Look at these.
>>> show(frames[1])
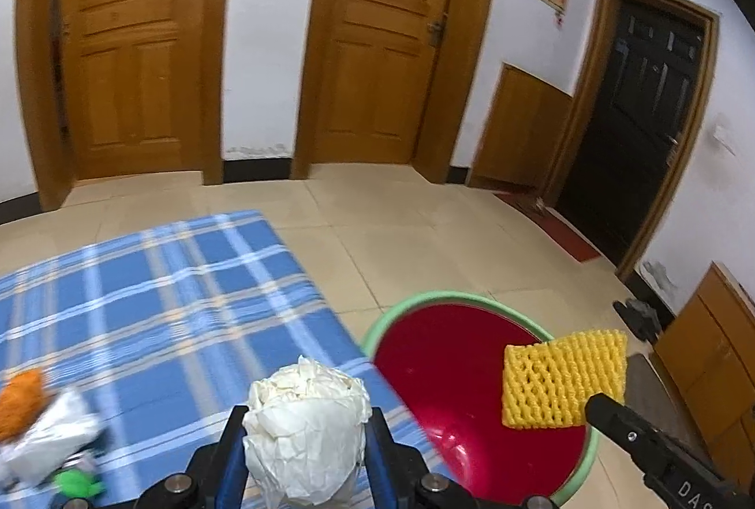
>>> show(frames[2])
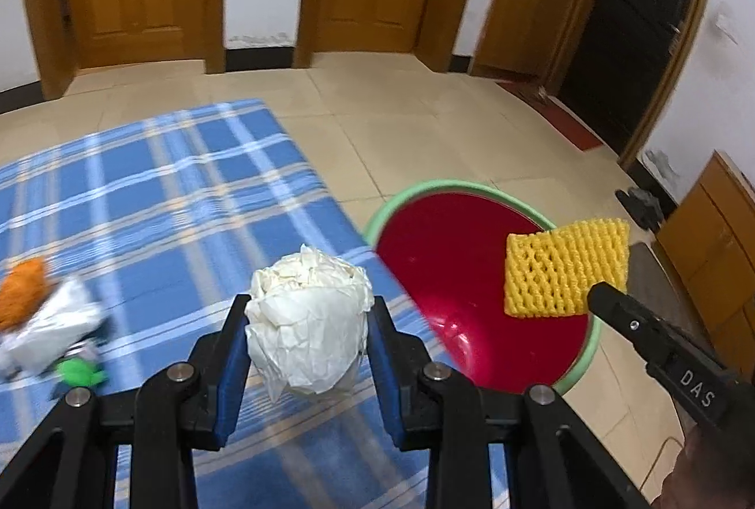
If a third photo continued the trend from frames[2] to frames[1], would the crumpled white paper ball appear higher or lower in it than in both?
lower

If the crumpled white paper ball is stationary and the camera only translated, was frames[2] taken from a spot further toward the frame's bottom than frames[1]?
yes

